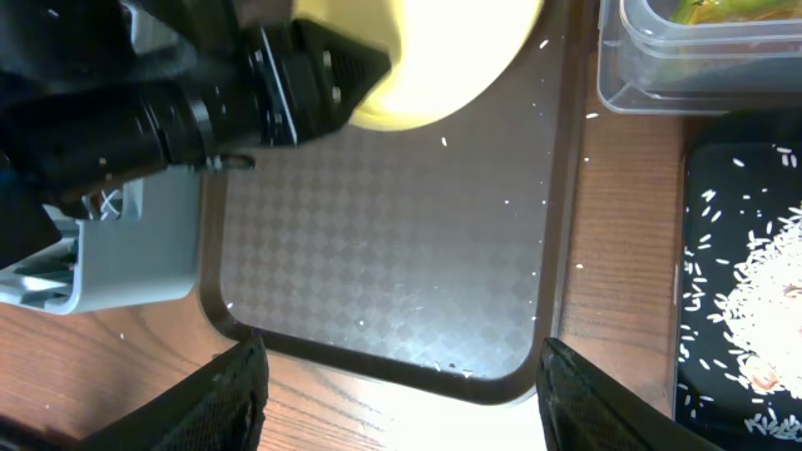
How far must the end effector travel sideways and vertically to aim directly at the round pale-yellow plate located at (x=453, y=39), in inches? 1.5 in to the right, then 2.8 in up
How far ahead of the fingertips is the round pale-yellow plate, measured along the gripper's pointing direction, in inches? 9.6 in
